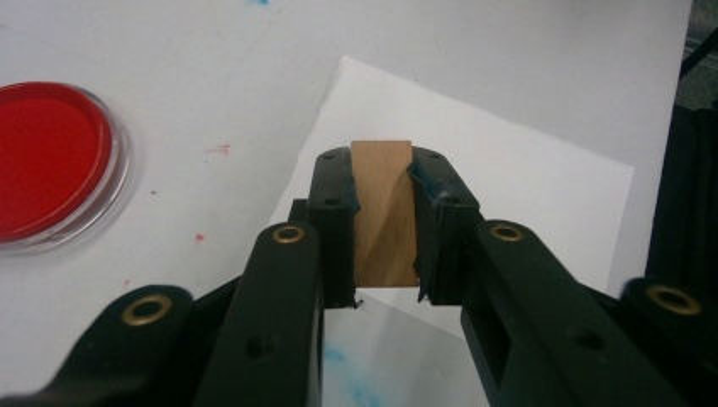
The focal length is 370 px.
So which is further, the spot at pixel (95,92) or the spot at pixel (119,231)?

Of the spot at pixel (95,92) and the spot at pixel (119,231), the more distant from the viewpoint is the spot at pixel (95,92).

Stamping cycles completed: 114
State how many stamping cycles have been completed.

114 cycles

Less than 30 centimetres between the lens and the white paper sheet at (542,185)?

yes

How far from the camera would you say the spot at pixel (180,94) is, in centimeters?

The estimated depth of the spot at pixel (180,94) from the camera is 18.6 centimetres.

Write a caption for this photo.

A dark robotic gripper holds a wooden block above a sheet of paper, beside a round red pad.

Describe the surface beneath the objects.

A whitish tabletop with small red and blue stains.

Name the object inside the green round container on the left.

The round item is red, not green; its contents look like a plain red pad.

